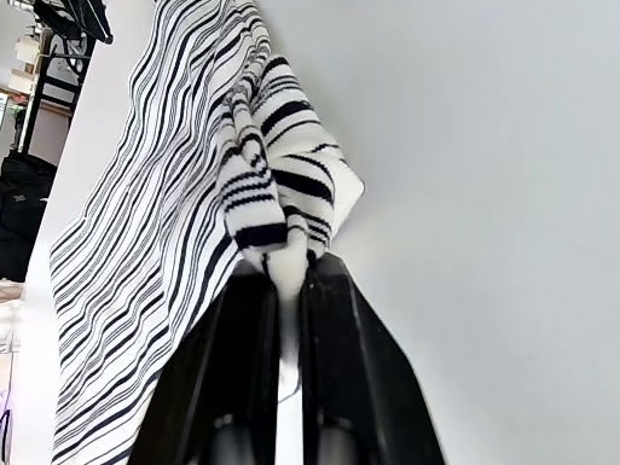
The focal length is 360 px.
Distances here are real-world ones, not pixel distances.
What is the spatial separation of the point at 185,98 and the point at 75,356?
21.1 centimetres

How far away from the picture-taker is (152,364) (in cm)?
19.2

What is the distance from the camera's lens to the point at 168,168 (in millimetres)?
226

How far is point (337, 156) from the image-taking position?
11.7 centimetres

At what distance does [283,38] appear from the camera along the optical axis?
0.168 m

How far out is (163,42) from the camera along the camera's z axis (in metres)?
0.253

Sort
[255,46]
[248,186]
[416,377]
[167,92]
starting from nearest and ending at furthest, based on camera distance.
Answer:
[416,377], [248,186], [255,46], [167,92]

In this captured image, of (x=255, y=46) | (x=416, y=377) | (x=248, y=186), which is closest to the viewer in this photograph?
(x=416, y=377)

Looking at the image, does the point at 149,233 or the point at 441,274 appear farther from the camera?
the point at 149,233

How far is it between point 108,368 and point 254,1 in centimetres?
23.5

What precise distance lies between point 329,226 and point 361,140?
0.031 meters

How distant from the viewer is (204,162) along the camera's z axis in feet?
0.629

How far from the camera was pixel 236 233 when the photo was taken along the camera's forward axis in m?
0.083

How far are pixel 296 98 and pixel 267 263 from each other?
0.277 ft

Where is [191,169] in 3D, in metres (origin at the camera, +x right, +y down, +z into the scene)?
(-0.066, -0.035, 0.202)

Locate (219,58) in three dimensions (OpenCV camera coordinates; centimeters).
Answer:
(-4.9, -9.4, 20.0)

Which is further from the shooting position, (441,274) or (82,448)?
(82,448)

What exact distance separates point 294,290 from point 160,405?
0.035 meters

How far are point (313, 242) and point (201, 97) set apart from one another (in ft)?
0.502

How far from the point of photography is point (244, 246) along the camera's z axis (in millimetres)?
81

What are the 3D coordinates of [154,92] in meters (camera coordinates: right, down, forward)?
(-0.109, -0.098, 0.256)

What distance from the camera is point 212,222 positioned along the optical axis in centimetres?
16.7
